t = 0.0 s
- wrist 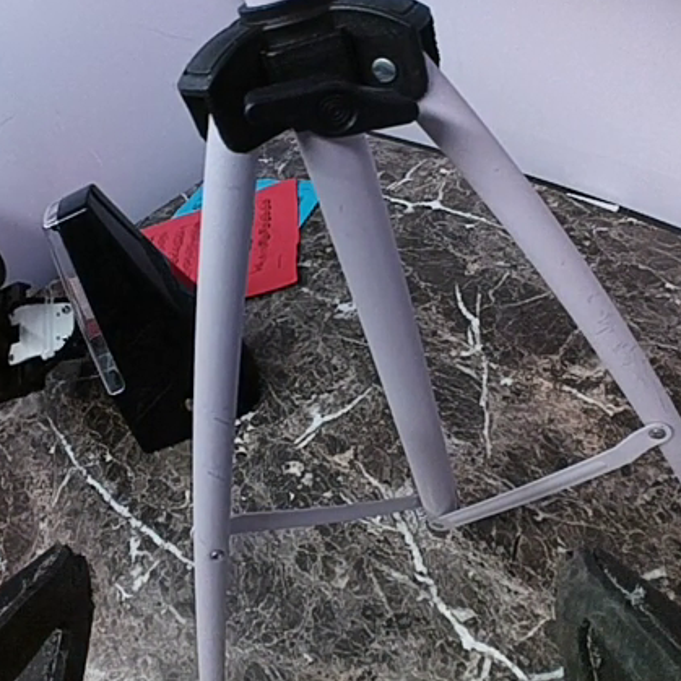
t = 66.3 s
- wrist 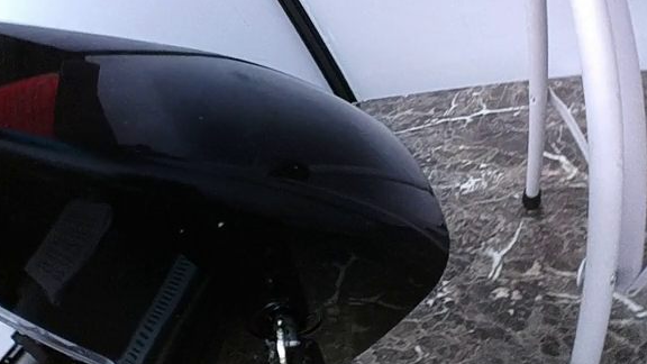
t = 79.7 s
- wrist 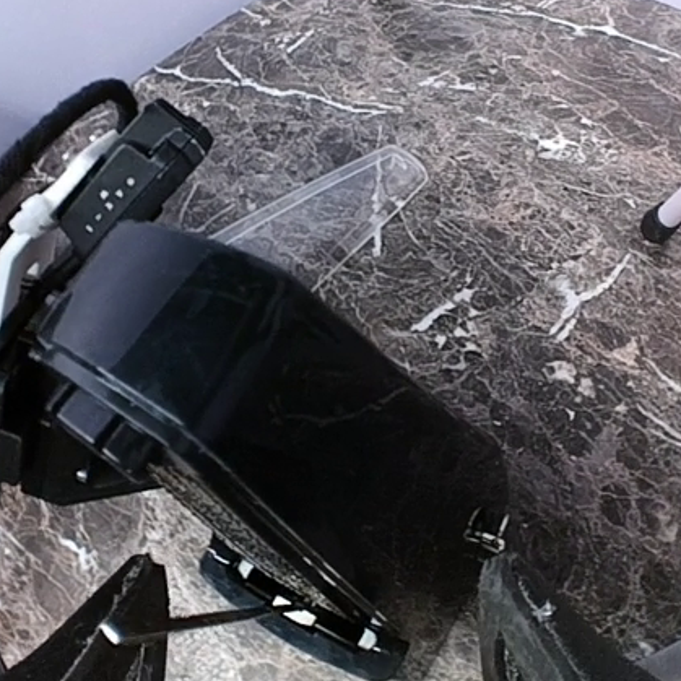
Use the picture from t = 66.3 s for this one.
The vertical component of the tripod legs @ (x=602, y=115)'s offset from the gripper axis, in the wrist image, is 6.0 centimeters up.
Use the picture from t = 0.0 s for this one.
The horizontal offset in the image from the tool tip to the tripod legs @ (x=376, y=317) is 1.7 centimeters right.
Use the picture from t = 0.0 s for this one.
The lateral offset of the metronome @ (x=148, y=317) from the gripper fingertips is 12.1 centimeters left.
